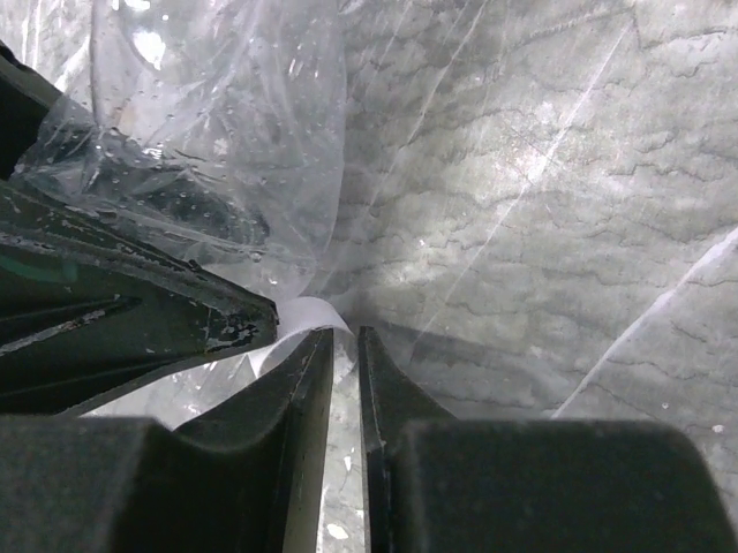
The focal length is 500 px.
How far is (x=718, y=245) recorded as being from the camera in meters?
0.10

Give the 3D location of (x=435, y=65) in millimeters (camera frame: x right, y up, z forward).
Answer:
(17, 55, 130)

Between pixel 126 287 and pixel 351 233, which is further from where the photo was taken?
pixel 351 233

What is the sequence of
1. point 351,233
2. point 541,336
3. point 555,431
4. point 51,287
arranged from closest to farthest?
point 555,431 → point 51,287 → point 541,336 → point 351,233

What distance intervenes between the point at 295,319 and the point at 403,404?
0.06m

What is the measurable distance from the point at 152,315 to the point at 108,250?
0.066 ft

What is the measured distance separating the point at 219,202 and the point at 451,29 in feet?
0.24

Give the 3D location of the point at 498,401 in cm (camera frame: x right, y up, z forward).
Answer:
(3.4, -3.3, 13.3)

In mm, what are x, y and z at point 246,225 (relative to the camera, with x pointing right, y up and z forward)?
(-31, 13, 127)

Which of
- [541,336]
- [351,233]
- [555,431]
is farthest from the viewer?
[351,233]

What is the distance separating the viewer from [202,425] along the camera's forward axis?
75 mm

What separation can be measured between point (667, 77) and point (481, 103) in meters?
0.04

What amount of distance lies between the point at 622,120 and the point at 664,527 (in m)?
0.10

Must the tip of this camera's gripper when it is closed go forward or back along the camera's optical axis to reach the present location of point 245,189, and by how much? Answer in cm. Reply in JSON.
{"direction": "back", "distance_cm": 2.3}

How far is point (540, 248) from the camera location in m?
0.12

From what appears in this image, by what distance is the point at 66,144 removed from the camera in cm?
11.6

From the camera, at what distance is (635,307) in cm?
11.1

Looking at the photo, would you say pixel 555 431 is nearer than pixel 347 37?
Yes

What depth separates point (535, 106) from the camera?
11.7 centimetres

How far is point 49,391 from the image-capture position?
11.5 centimetres

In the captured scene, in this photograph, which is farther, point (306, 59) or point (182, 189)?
point (306, 59)

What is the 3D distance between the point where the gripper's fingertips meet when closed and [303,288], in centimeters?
2.5

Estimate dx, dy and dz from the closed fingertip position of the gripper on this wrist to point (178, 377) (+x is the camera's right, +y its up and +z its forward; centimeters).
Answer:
(-7.5, -2.5, 6.5)

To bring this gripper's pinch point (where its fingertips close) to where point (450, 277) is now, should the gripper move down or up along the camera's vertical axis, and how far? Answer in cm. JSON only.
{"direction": "up", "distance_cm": 1.8}

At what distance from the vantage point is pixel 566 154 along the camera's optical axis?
0.12m

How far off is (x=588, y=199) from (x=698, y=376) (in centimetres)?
4.4

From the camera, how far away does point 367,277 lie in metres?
0.15
